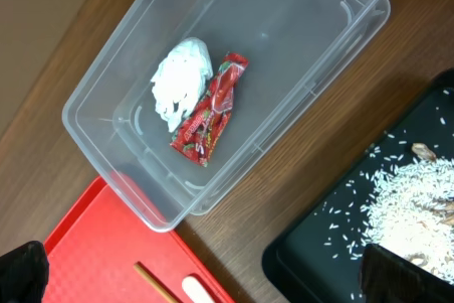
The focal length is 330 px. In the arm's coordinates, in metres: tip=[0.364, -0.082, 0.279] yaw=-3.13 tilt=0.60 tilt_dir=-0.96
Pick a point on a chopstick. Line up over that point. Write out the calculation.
Chopstick: at (173, 301)
Where the gripper would land: (297, 184)
Gap right in the image ≈ -0.152 m
Gap up in the image ≈ -0.152 m
Image right, in the arm's axes = (cos(yaw), sin(yaw)) = (cos(-3.13), sin(-3.13)) = (-1.000, -0.012)
Image up, in the arm's axes = (-sin(yaw), cos(yaw)) = (0.012, -1.000)
Move = gap right × image right + gap up × image up = -0.152 × (-1.000, -0.012) + (-0.152) × (0.012, -1.000) = (0.150, 0.154) m
New position = tip + move = (0.364, -0.082) + (0.150, 0.154) = (0.514, 0.072) m
Length of the move = √(0.150² + 0.154²) = 0.215 m
Already lined up (within 0.02 m)? 0.215 ≥ 0.02, so no
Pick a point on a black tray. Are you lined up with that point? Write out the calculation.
Black tray: at (313, 277)
Where the gripper would land: (297, 184)
Gap right in the image ≈ 0.018 m
Gap up in the image ≈ -0.100 m
Image right, in the arm's axes = (cos(yaw), sin(yaw)) = (cos(-3.13), sin(-3.13)) = (-1.000, -0.012)
Image up, in the arm's axes = (-sin(yaw), cos(yaw)) = (0.012, -1.000)
Move = gap right × image right + gap up × image up = 0.018 × (-1.000, -0.012) + (-0.100) × (0.012, -1.000) = (-0.019, 0.100) m
New position = tip + move = (0.364, -0.082) + (-0.019, 0.100) = (0.345, 0.018) m
Length of the move = √((-0.019)² + 0.100²) = 0.102 m
Lined up (within 0.02 m)? 0.102 ≥ 0.02, so no
